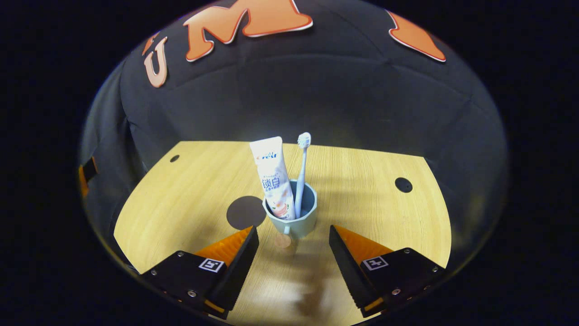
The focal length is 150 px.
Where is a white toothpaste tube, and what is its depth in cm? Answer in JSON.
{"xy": [266, 147], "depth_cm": 17.5}
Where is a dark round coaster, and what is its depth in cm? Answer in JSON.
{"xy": [246, 213], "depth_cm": 29.4}
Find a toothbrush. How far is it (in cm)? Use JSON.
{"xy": [304, 139], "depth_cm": 18.5}
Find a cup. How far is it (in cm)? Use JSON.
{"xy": [296, 227], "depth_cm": 19.2}
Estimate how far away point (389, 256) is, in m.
0.062
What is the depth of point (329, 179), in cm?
34.6
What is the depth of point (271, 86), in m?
0.302
